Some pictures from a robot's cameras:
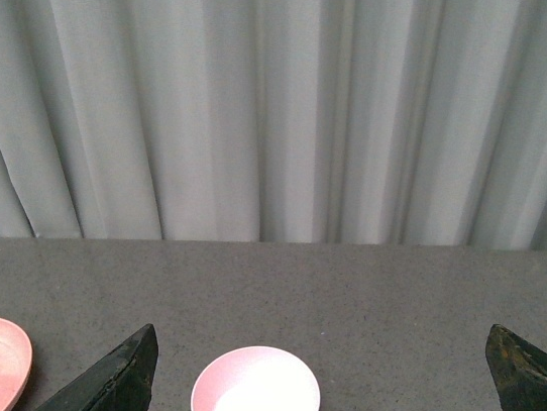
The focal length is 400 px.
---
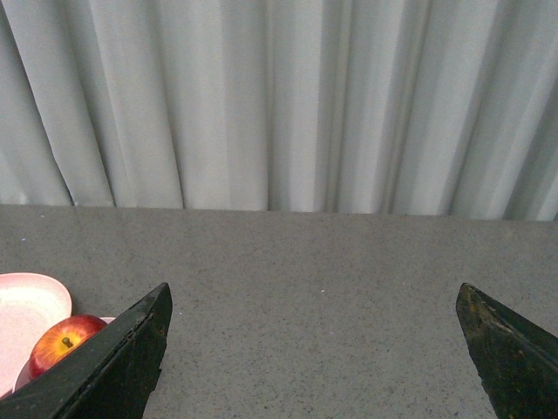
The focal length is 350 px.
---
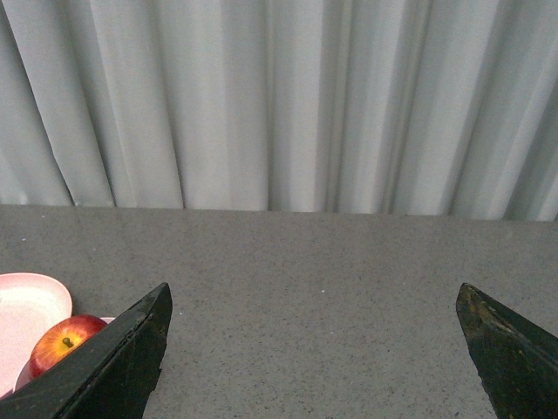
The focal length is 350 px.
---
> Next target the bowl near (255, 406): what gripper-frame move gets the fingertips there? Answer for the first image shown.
Left 1.4 inches, down 11.2 inches, forward 7.9 inches
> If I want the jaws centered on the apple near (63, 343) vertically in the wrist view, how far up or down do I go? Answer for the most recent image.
Down 7.1 inches
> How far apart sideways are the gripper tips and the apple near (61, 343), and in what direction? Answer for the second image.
Left 7.8 inches
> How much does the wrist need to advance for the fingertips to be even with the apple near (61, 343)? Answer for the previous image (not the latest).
5.0 inches
